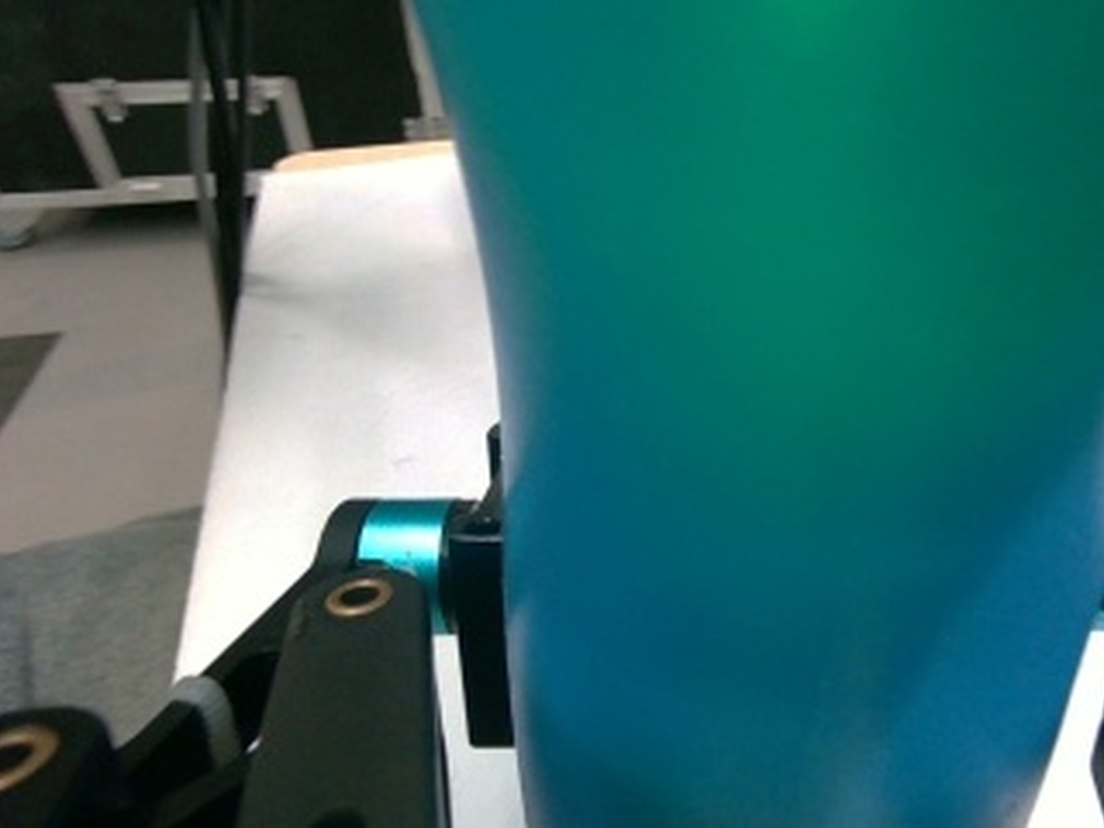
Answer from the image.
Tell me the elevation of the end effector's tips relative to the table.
~0.101 meters
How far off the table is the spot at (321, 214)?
~0.000 meters
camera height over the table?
~0.177 meters
